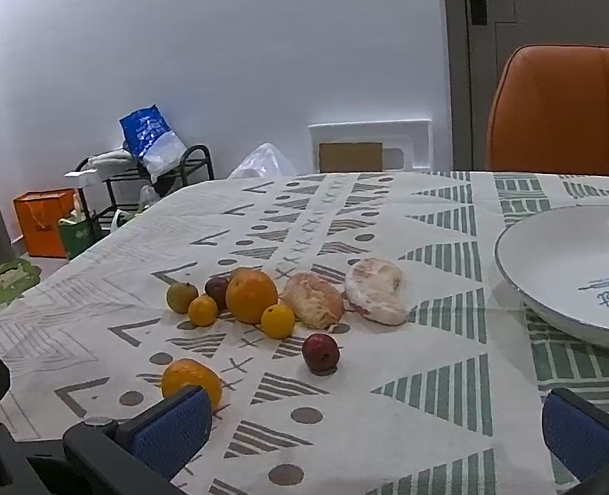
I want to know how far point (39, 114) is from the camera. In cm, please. 239.2
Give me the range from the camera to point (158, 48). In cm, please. 203.7
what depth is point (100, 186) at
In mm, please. 2345
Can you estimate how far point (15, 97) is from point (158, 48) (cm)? 101.2
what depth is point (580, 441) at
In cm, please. 10.0
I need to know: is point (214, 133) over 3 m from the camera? no
